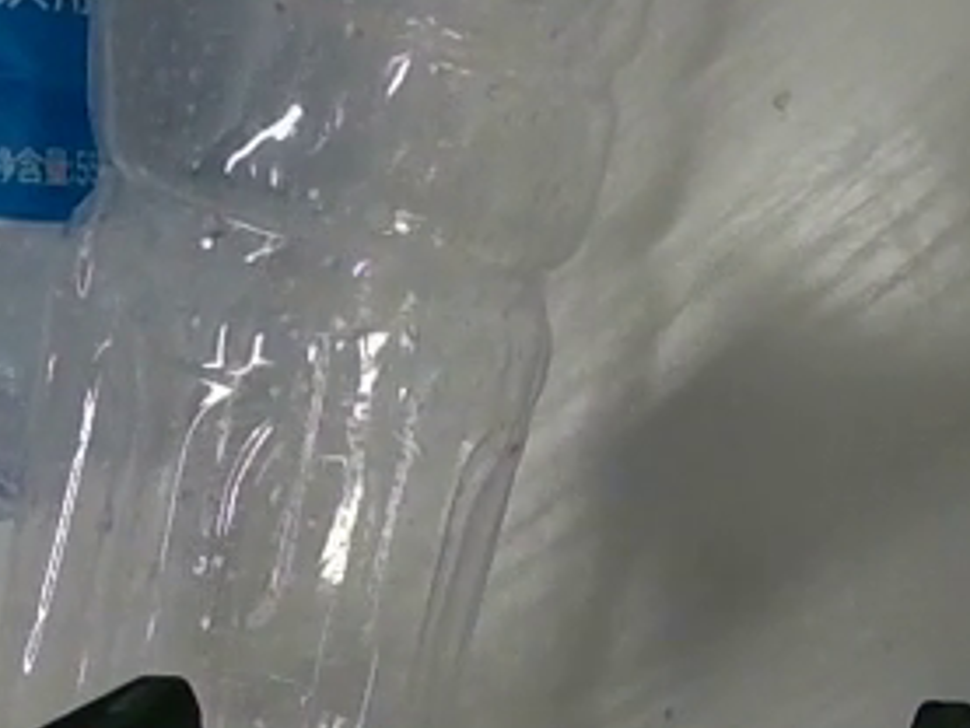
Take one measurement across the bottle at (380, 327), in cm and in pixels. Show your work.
Physical size: about 7.1 cm
Opposite edges: (71, 283), (549, 352)
Size in the image = sqrt((549 - 71)^2 + (352 - 283)^2) = 483 px
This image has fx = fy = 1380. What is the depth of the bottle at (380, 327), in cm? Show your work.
Depth = focal length * physical size / size in the image = 1380 * 7.1 / 483 = 20.3 cm
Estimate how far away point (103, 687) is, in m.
0.231
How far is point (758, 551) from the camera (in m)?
0.201
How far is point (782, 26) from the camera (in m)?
0.183
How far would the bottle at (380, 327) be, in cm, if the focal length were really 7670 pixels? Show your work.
Depth = focal length * physical size / size in the image = 7670 * 7.1 / 483 = 112.7 cm
